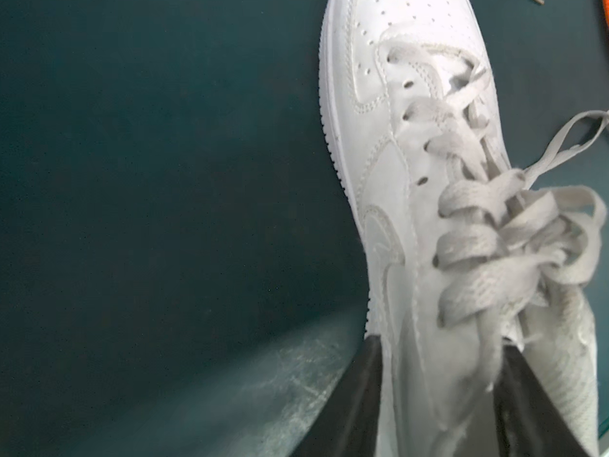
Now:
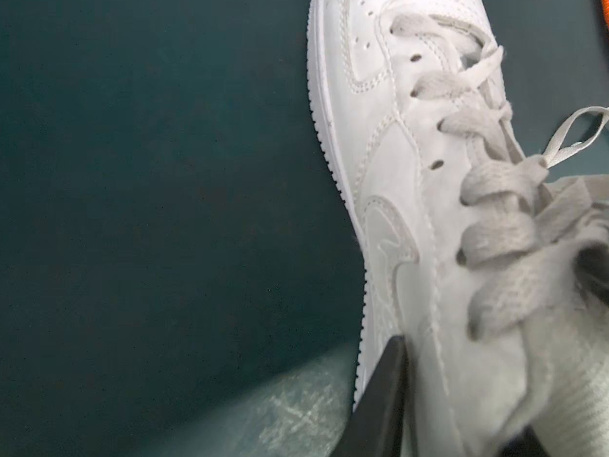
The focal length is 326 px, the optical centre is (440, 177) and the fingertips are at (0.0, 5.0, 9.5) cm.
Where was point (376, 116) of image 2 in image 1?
[375, 135]
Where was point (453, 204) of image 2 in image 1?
[433, 216]
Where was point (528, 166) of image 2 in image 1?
[499, 182]
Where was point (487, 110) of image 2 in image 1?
[468, 132]
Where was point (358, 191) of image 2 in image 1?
[359, 200]
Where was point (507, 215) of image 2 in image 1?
[471, 227]
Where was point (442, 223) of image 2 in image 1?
[423, 232]
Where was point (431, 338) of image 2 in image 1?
[412, 327]
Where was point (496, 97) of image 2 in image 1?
[483, 115]
